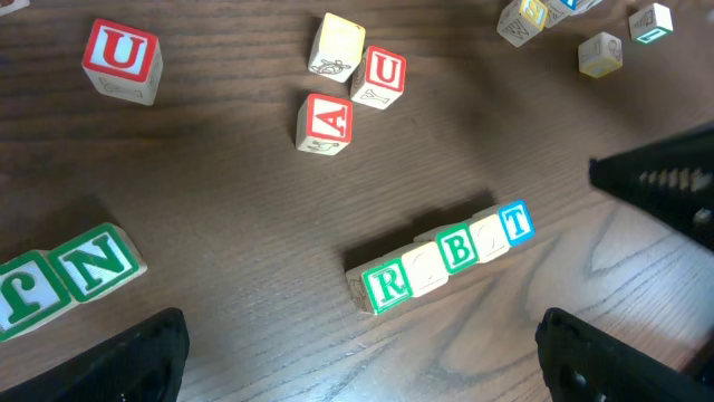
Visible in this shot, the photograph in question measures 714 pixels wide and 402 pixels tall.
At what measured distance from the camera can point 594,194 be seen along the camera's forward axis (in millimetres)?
369

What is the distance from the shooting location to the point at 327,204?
0.257 meters

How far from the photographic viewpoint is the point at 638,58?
444 mm

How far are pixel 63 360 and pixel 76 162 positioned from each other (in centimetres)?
10.6

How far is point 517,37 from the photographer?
0.349 metres

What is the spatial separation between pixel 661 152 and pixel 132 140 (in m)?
0.299

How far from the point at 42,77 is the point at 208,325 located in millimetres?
170

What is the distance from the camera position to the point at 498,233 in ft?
0.895

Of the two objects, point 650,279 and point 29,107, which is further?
point 650,279

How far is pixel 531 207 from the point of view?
0.332 m

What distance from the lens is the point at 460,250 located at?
0.842 ft

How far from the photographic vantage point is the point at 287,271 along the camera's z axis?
238mm

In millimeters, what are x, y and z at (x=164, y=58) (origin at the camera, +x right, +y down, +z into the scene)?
(-125, -92, 231)

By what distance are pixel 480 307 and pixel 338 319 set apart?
0.121 m

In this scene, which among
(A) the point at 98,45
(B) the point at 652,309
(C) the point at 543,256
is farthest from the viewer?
(B) the point at 652,309

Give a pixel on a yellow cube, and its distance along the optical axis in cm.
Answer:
(425, 265), 24.4 cm

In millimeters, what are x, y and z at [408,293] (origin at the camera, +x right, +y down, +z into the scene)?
(32, 60, 236)

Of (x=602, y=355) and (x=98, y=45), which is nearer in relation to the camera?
(x=602, y=355)
